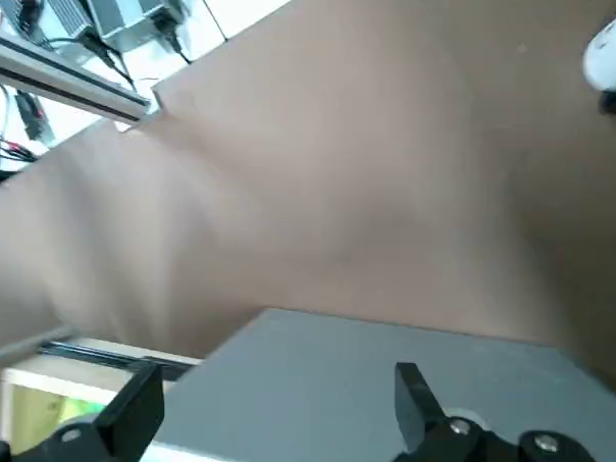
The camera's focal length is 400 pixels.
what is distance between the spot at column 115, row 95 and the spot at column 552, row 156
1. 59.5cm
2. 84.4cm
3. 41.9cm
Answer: 1
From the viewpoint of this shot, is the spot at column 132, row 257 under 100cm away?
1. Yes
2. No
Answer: 1
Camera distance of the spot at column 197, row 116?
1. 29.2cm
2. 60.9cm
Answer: 2
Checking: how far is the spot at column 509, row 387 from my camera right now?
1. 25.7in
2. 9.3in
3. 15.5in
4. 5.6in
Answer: 3
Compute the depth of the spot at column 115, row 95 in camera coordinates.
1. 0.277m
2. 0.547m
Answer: 2
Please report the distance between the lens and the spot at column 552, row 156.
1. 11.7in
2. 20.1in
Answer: 2
